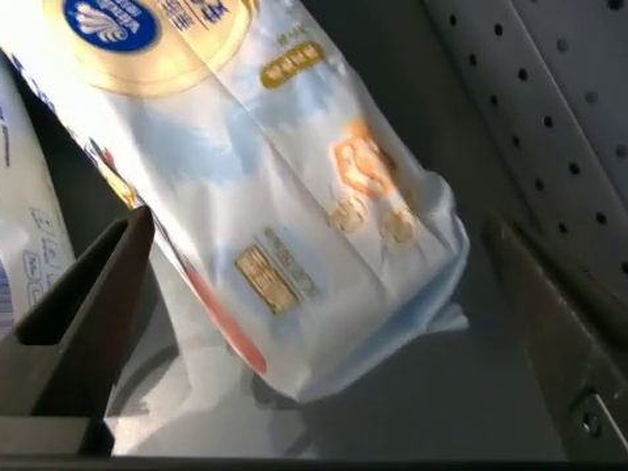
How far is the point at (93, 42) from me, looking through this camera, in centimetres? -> 12.4 centimetres
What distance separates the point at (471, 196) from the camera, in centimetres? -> 23.7 centimetres
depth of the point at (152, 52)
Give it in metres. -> 0.124 metres
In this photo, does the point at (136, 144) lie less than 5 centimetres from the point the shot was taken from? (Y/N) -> N
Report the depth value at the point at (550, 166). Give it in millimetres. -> 219 millimetres
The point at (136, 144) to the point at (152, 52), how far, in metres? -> 0.029 metres
